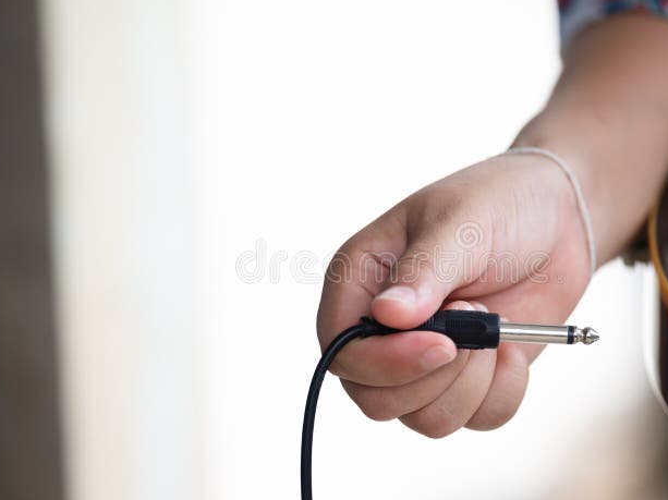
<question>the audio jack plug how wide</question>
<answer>0.4 in.</answer>
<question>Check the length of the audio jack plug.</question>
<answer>3.0 in.</answer>
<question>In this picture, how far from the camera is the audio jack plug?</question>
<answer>16.0 in.</answer>
